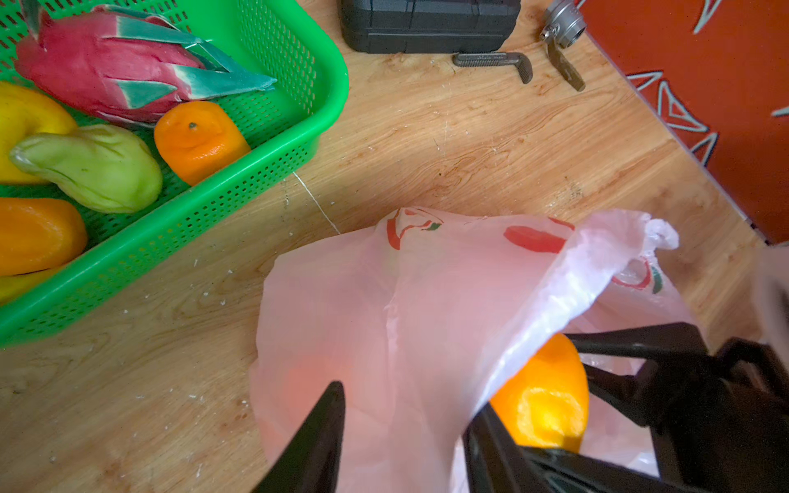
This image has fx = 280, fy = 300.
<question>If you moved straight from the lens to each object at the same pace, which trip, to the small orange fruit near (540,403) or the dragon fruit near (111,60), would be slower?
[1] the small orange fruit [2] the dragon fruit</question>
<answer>[2] the dragon fruit</answer>
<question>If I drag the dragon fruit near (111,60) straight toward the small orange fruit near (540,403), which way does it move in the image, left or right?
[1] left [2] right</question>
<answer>[2] right</answer>
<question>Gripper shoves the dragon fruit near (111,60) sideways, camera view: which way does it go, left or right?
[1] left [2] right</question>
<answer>[1] left</answer>
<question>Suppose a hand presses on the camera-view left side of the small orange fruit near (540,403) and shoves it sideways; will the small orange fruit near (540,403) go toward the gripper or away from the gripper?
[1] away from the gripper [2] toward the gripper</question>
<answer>[1] away from the gripper</answer>
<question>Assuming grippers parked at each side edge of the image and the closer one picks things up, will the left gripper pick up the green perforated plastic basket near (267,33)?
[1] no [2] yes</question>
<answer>[2] yes</answer>
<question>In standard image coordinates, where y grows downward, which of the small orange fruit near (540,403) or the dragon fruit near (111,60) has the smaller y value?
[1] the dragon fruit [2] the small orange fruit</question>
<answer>[1] the dragon fruit</answer>
